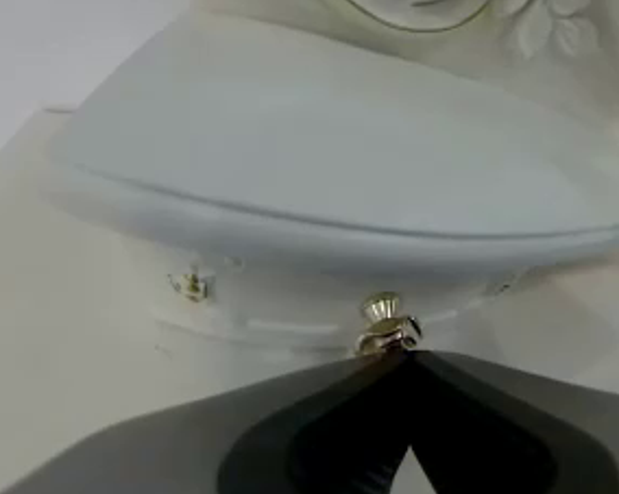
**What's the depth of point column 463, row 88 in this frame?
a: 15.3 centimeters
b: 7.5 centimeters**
a

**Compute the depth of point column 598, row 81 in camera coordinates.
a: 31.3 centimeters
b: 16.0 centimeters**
b

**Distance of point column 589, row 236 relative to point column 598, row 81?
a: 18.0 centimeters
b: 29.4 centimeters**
a

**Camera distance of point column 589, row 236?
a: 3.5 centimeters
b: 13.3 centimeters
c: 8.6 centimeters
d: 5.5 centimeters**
c

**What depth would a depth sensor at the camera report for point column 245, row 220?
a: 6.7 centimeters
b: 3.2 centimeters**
a

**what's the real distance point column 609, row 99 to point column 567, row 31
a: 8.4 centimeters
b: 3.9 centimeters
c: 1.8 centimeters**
a

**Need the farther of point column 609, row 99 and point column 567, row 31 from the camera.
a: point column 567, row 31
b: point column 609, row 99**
b

